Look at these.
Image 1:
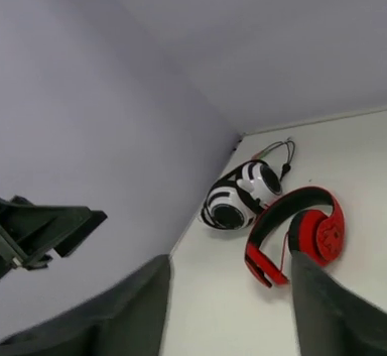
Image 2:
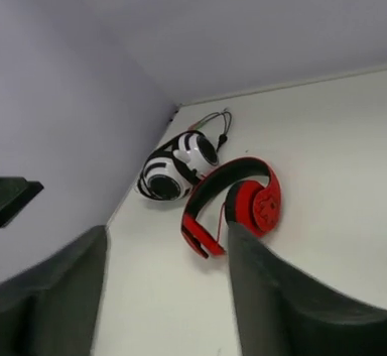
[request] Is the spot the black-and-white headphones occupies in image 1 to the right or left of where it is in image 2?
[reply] Right.
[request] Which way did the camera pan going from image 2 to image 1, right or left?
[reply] Left.
